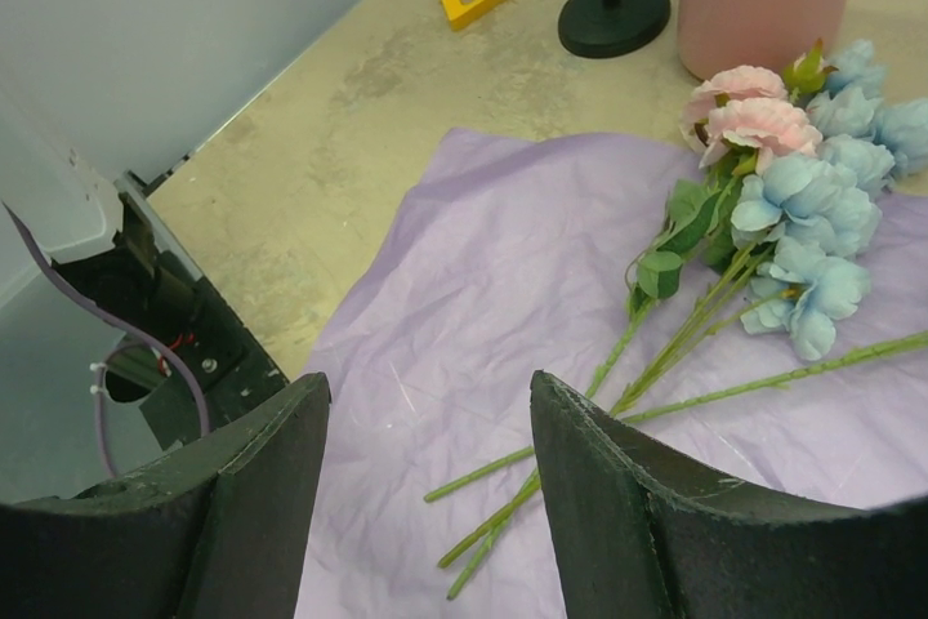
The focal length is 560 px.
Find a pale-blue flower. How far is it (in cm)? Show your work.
Pixel: (812, 284)
Edges: (788, 331), (826, 255)
Span in the image = √((826 - 788)² + (331 - 255)²) = 85 px
True span ≈ 5.3 cm
Distance = focal length · true span / span in the image = 560 · 5.3 / 85 = 34.9 cm
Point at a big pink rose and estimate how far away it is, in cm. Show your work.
Pixel: (763, 125)
Edges: (758, 172), (766, 98)
Span in the image = √((766 - 758)² + (172 - 98)²) = 74 px
True span ≈ 5.2 cm
Distance = focal length · true span / span in the image = 560 · 5.2 / 74 = 39.4 cm
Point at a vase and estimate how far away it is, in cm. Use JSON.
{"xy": [736, 32], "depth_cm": 43.7}
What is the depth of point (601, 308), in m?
0.43
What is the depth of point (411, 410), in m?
0.45
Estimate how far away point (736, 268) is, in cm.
37.1
